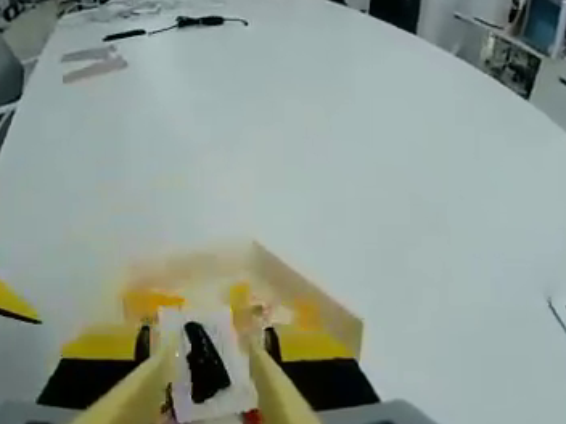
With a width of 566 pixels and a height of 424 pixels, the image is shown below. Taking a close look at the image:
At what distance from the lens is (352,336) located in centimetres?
23.6

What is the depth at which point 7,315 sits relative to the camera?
149 mm

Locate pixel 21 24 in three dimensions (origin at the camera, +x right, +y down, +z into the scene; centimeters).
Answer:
(-407.2, -301.6, 360.7)

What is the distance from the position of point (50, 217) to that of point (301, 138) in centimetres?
33.7

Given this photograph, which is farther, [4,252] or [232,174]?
[232,174]

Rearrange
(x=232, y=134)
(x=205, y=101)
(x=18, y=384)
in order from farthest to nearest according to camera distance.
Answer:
(x=205, y=101) > (x=232, y=134) > (x=18, y=384)

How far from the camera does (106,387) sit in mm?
67

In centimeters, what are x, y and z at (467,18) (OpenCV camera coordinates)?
(142.5, -131.4, 190.6)

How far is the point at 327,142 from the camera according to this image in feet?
1.520

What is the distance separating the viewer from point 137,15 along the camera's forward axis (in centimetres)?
94.5

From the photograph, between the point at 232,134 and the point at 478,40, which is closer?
the point at 232,134

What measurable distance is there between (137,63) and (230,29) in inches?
12.98

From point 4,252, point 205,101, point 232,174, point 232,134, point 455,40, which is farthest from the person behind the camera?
point 455,40

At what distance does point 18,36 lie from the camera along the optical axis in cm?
316.7

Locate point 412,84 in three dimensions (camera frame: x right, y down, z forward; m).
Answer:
(0.295, -0.267, 0.669)

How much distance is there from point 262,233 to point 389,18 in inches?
102.15

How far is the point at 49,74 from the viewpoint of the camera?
22.95 inches

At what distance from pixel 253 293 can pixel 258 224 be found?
0.090 meters

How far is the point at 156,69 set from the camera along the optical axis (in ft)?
1.979

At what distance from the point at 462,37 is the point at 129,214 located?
306.8cm

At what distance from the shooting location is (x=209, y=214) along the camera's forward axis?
0.346 metres

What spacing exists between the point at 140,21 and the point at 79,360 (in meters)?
1.101
